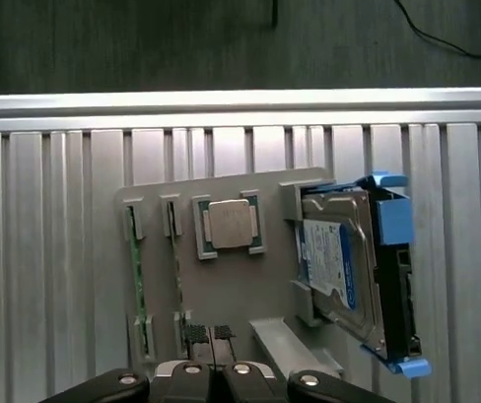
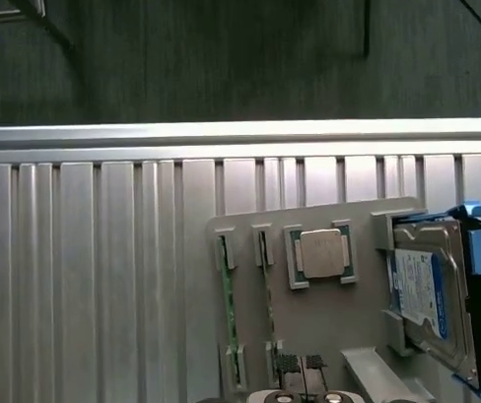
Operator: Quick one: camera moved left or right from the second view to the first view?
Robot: right
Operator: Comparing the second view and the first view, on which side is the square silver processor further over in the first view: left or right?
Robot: left
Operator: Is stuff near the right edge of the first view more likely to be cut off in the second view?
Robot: yes
